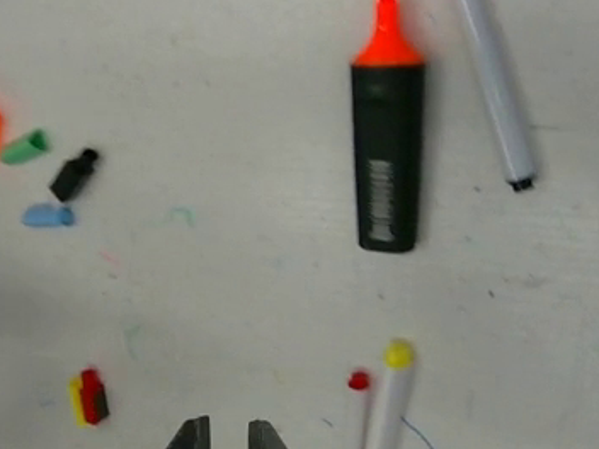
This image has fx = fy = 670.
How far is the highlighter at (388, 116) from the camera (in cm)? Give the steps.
Actual size ≈ 2.5 cm
Edge pixels: (353, 116), (422, 116)
Size in the image = 422 - 353 = 69 px
Depth = focal length · actual size / size in the image = 670 · 2.5 / 69 = 24.3 cm
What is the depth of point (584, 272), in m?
0.242
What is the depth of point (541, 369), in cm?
26.3
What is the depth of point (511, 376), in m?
0.271
